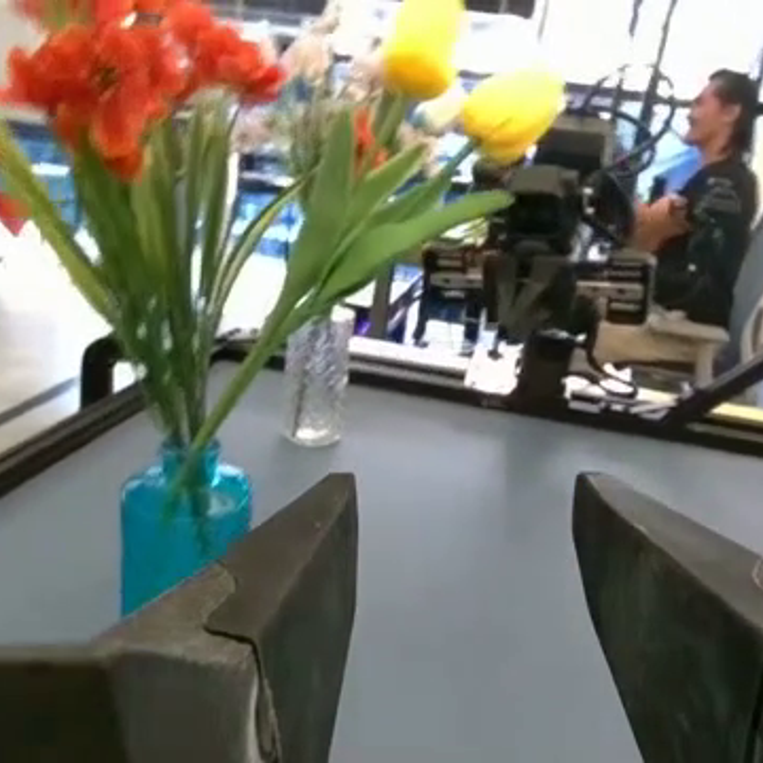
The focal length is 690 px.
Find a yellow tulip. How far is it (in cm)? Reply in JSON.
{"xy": [418, 49], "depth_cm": 28.8}
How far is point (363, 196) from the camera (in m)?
0.291
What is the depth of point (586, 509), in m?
0.101
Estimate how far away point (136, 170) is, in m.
0.242
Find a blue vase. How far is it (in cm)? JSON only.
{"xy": [172, 547], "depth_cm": 32.8}
